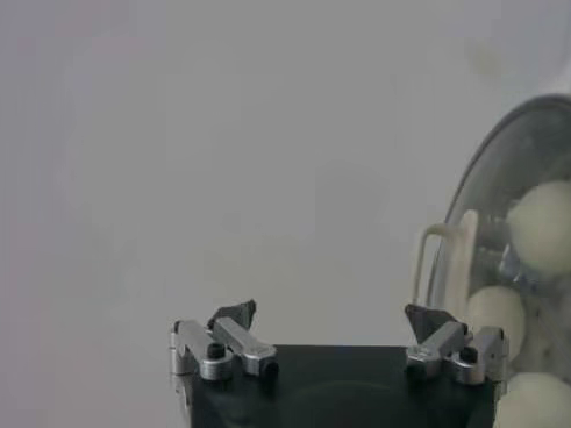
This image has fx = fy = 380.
Prompt: Tell me how far it is between the point at x=235, y=101 and the point at x=406, y=108. In metres, please. Use a full sentence.
Response: A string stretched from the point at x=235, y=101 to the point at x=406, y=108 would measure 0.293 metres.

Prompt: Depth reading at the point at x=95, y=54? In metres, please. Use a full sentence.
Response: The point at x=95, y=54 lies at roughly 0.683 metres from the camera.

Prompt: Depth reading at the point at x=63, y=244? In metres, please. Use a full sentence.
Response: The point at x=63, y=244 has a depth from the camera of 0.671 metres.

Prompt: I want to know how far the point at x=149, y=371 is from the camera. In metres, please. Use a full sentence.
Response: The point at x=149, y=371 is at a depth of 0.636 metres.

Prompt: Where along the depth axis is the point at x=358, y=278, counting from the camera? In metres, please. Use a full sentence.
Response: Along the camera's viewing axis, the point at x=358, y=278 is 0.628 metres out.

Prompt: Where along the depth axis is the point at x=406, y=108, counting from the camera? In metres, please. Use a full sentence.
Response: From the viewpoint of this photo, the point at x=406, y=108 is 0.637 metres away.

Prompt: Check whether the distance from the camera to the point at x=235, y=101 exceeds 0.5 metres. (Y/N)
Response: Y.

Prompt: Would you say the point at x=141, y=75 lies more than 0.9 metres from where the camera is? (Y/N)
Response: N.

